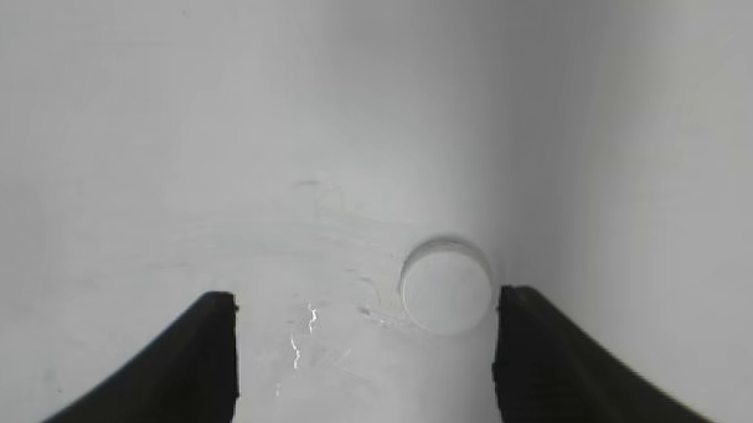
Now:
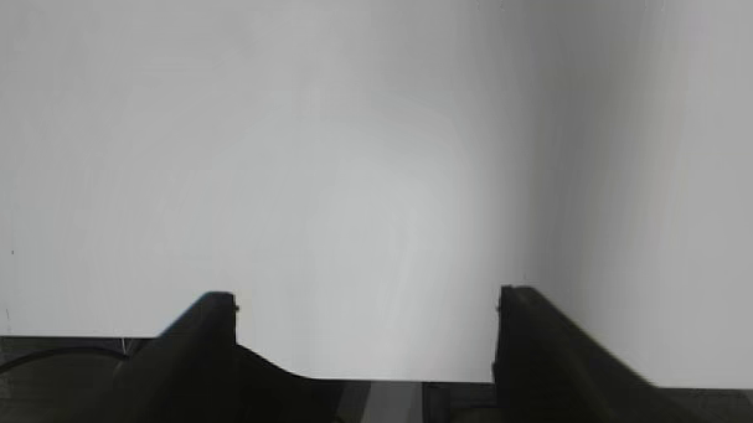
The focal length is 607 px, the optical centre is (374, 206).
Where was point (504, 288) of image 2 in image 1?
on the gripper
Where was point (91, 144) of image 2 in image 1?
out of view
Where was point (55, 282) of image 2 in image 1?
out of view
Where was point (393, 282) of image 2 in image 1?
out of view
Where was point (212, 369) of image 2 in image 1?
on the gripper
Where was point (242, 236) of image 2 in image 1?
out of view
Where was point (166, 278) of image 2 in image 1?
out of view
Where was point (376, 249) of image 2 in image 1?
out of view
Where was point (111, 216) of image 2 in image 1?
out of view
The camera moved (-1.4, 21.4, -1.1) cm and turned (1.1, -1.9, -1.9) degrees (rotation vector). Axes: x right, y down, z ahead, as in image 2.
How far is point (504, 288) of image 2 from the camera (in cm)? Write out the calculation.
In image 1: it moves with the camera, so can't triangulate
Depth: about 31.5 cm
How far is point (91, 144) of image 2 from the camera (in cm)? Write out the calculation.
In image 1: out of view, so can't triangulate
Depth: about 32.9 cm
